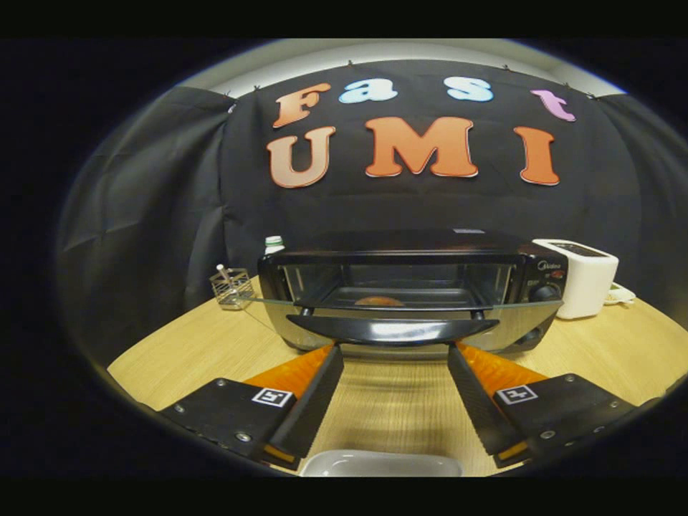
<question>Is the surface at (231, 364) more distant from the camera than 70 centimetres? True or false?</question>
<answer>False.</answer>
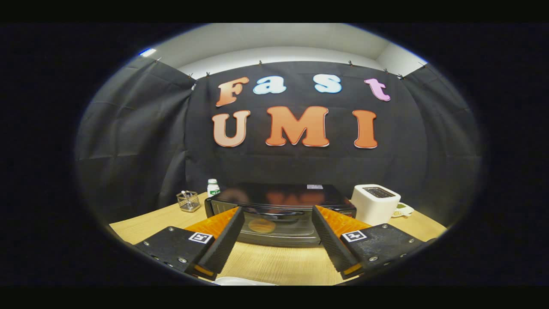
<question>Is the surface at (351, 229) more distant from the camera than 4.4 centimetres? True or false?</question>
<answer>True.</answer>
